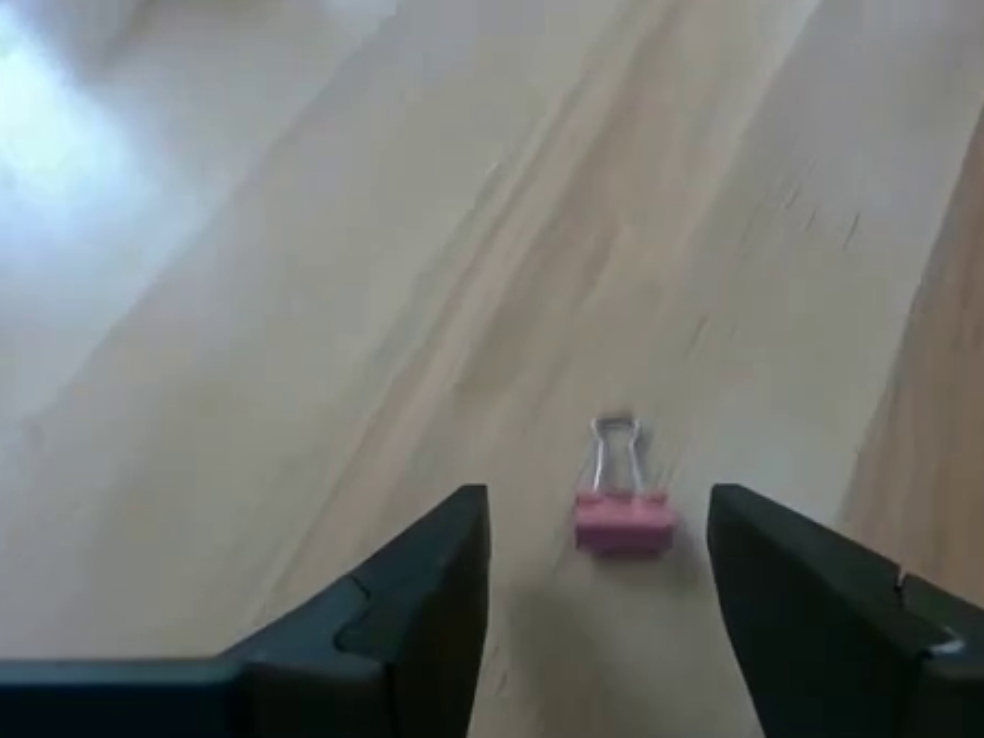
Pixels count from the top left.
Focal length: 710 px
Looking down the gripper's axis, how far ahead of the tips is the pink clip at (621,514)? 8 mm
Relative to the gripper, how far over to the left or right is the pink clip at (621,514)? right 2 mm
